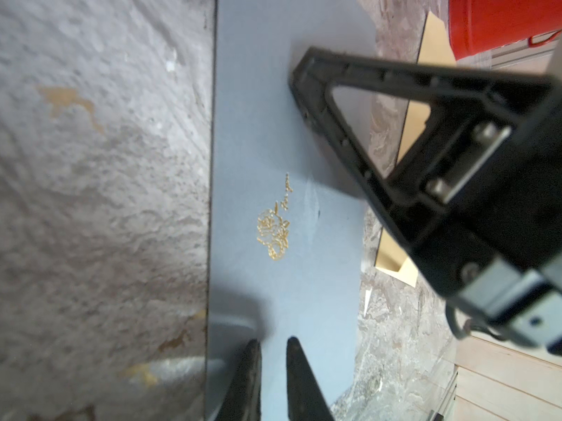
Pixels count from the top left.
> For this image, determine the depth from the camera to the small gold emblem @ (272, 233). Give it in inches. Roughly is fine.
That's 4 in.
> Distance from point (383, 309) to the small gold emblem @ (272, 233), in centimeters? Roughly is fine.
My estimate is 14 cm.
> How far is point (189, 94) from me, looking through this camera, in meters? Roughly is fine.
Its depth is about 0.07 m.
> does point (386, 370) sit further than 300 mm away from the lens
No.
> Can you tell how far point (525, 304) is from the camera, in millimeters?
73 mm or so.
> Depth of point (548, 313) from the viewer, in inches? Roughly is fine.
Point (548, 313) sits about 3 in away.
